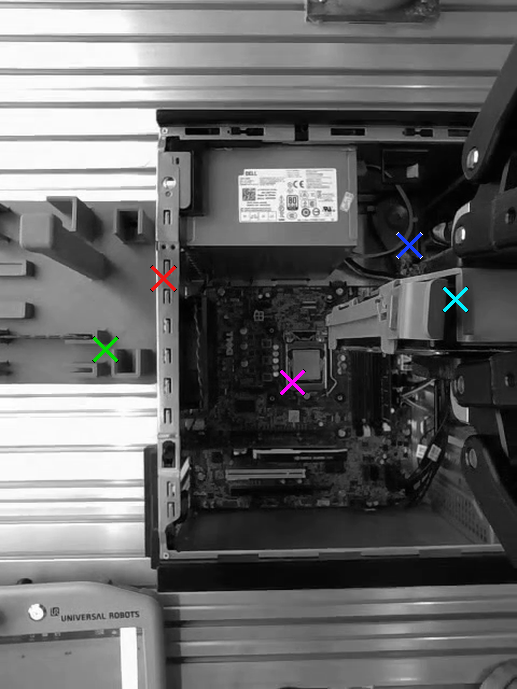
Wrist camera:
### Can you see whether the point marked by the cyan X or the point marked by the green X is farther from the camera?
the point marked by the green X

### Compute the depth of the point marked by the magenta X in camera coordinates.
approx. 46.6 cm

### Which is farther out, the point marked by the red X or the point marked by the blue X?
the point marked by the blue X

